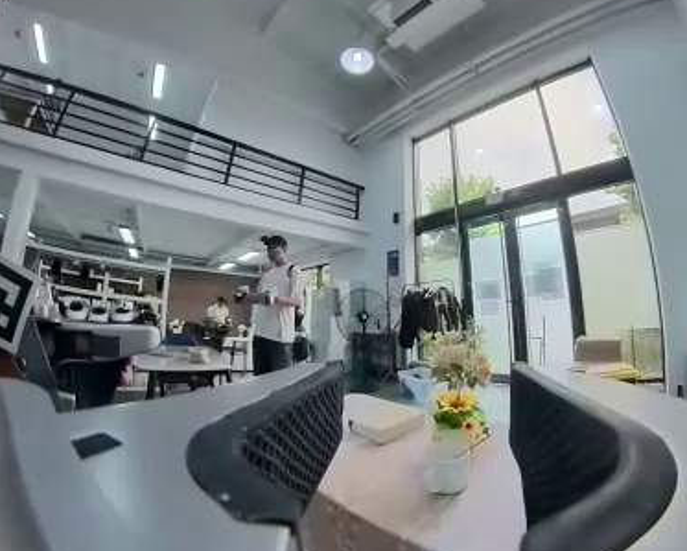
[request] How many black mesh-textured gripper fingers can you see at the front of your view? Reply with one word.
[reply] Two
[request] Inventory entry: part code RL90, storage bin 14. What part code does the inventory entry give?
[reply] The part code in the entry is RL90.
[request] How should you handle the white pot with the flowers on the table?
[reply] Grip the white pot gently and keep it upright, without squeezing the flowers.
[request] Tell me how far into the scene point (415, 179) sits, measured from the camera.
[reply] 15.5 feet
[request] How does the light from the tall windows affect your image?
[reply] The daylight makes the windows look very bright and washed out compared with the rest of the room.
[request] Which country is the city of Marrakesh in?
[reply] Morocco
